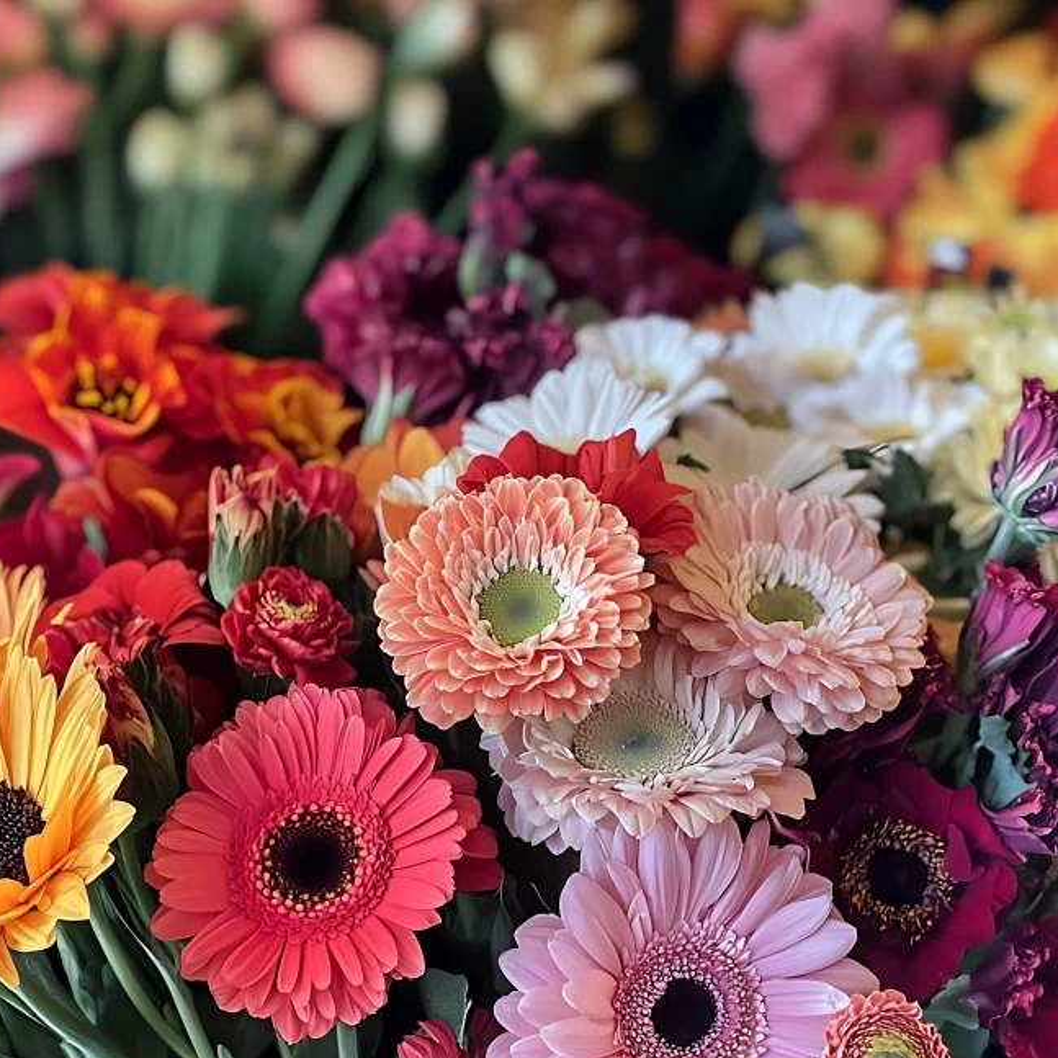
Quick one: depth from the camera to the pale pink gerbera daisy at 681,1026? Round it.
50 centimeters
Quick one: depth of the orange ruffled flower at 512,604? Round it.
50 centimeters
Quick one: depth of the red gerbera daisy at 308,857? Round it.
50 centimeters
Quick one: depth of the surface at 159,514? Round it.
61 centimeters
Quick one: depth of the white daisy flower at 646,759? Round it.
51 centimeters
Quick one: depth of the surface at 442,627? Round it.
48 centimeters
